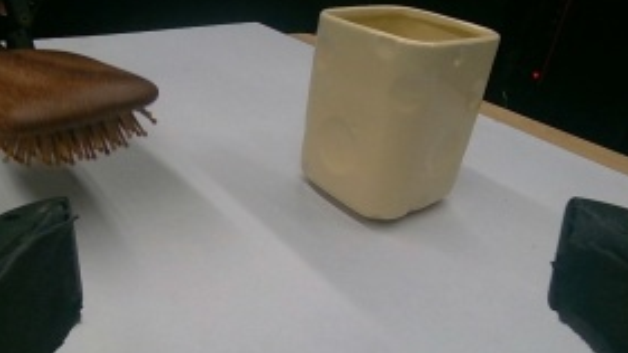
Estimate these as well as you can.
Does the cup at (403, 63) stay within the width that fits between gripper fingers opened to 20 cm?
=> Yes
So in this shot, is the cup at (403, 63) right or left of the brush at (50, 101)?
=> right
